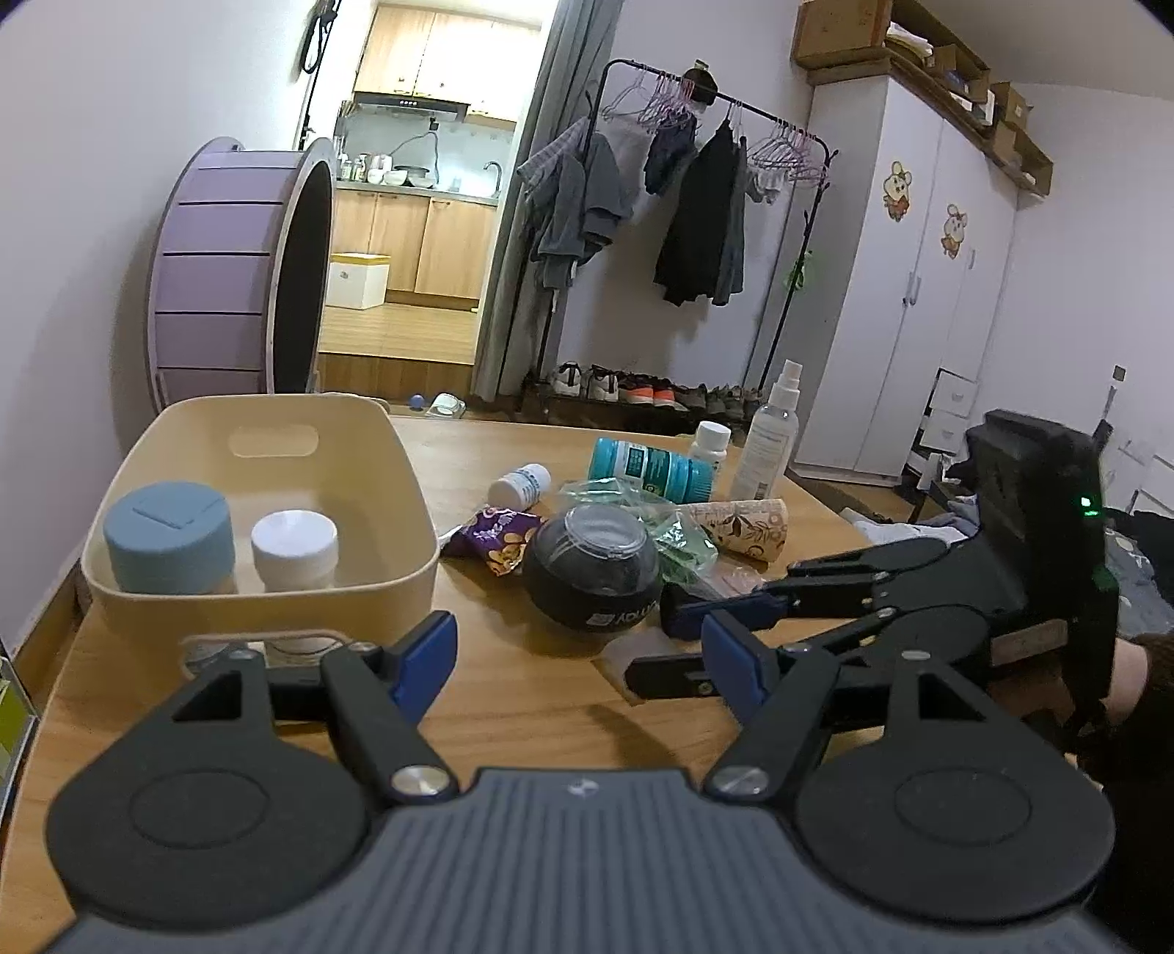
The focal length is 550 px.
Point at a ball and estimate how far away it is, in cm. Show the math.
Position in the image: (593, 569)
Edge pixels: (522, 575), (659, 561)
Apparent span = √((659 − 522)² + (575 − 561)²) = 138 px
Actual span ≈ 6.7 cm
Depth = focal length × actual span ÷ apparent span = 550 × 6.7 ÷ 138 = 26.7 cm
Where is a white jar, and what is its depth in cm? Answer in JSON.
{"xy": [294, 544], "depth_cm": 16.6}
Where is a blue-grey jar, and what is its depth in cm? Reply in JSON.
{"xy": [167, 536], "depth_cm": 13.8}
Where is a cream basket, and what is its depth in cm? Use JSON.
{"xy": [412, 478], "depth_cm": 23.8}
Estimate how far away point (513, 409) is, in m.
2.183
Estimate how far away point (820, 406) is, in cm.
208.5
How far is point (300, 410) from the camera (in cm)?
30.3
